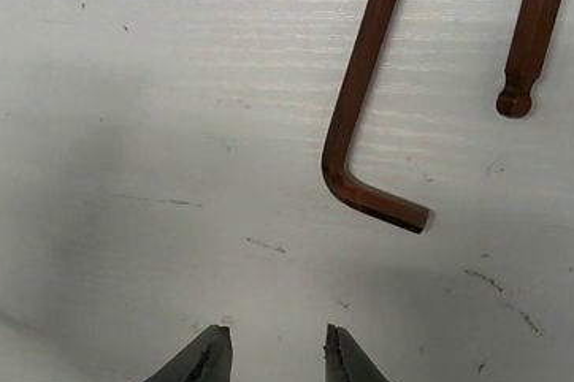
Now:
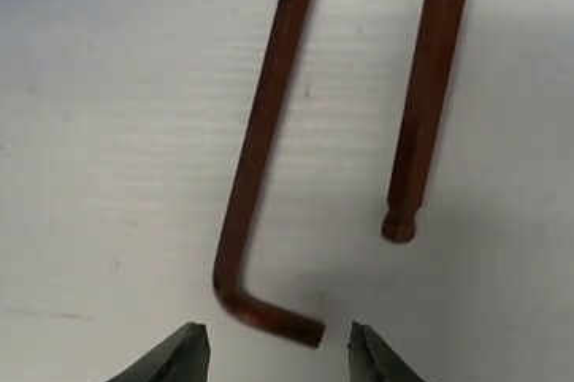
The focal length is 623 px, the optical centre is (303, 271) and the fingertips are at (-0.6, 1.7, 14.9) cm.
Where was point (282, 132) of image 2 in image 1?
[402, 6]
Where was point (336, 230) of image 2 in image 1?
[450, 108]
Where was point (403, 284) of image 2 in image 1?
[513, 164]
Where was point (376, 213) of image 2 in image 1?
[491, 89]
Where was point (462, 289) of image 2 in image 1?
out of view
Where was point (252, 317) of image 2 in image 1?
[358, 200]
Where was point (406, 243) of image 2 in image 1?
[521, 117]
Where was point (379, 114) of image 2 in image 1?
out of view
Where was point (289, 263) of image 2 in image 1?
[399, 144]
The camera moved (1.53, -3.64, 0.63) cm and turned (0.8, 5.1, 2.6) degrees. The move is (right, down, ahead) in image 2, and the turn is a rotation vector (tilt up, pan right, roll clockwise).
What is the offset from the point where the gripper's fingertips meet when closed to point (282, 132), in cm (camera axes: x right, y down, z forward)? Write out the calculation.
Match in image 1: (402, 6)
Lens distortion: small
With the camera's turn undone = (402, 6) rotated by (-0.8, -5.1, -2.6) degrees = (334, 16)
Shift in y = 16 - 132 = -116 px
Pixels from centre = 16 - 271 = -255 px
Depth = (focal length × move down - pixels from centre × move ahead) / shift = (623 × (-3.64) - (-255) × 0.63) / (-116) = (-2267.72 - (-160.65)) / (-116) = -2107.07 / (-116) = 18.2 cm
Right of the camera = (x - centre x) × depth / focal length = (282 - 303) × 18.2 / 623 = -0.6 cm
Down from the camera = (y - centre y) × depth / focal length = (132 - 271) × 18.2 / 623 = -4.1 cm
Offset = (right, down, depth) - fingertips = (-0.6, -4.1, 18.2) - (-0.6, 1.7, 14.9) = (0.0, -5.8, 3.3) cm
Between the fingers? no
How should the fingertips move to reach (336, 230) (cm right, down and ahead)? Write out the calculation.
Match in image 1: (450, 108)
Lens distortion: small
With the camera's turn undone = (450, 108) rotated by (-0.8, -5.1, -2.6) degrees = (385, 115)
Shift in y = 115 - 230 = -115 px
Pixels from centre = 115 - 271 = -156 px
Depth = (focal length × move down - pixels from centre × move ahead) / shift = (623 × (-3.64) - (-156) × 0.63) / (-115) = (-2267.72 - (-98.28)) / (-115) = -2169.44 / (-115) = 18.9 cm
Right of the camera = (x - centre x) × depth / focal length = (336 - 303) × 18.9 / 623 = 1.0 cm
Down from the camera = (y - centre y) × depth / focal length = (230 - 271) × 18.9 / 623 = -1.2 cm
Offset = (right, down, depth) - fingertips = (1.0, -1.2, 18.9) - (-0.6, 1.7, 14.9) = (1.6, -2.9, 4.0) cm
Between the fingers? no
